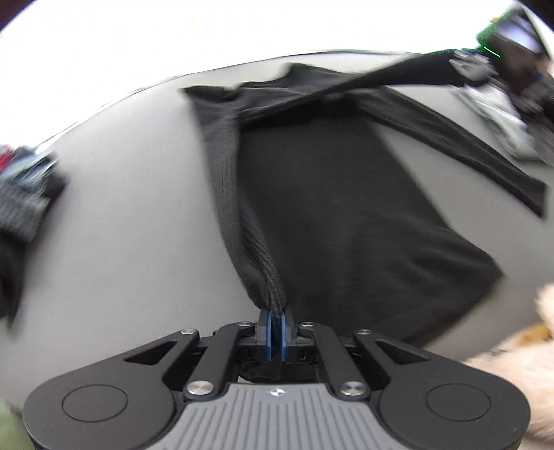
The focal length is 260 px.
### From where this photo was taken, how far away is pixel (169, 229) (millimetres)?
approx. 306 millimetres

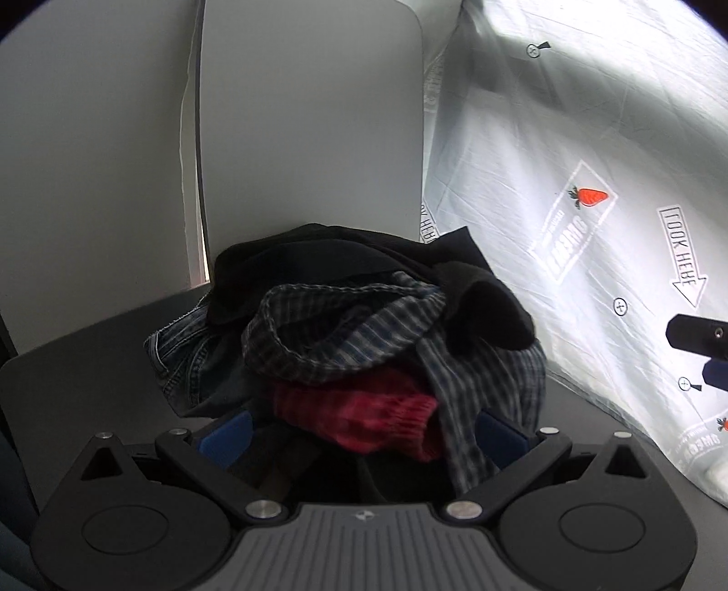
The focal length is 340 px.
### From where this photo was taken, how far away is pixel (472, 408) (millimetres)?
approx. 206 millimetres

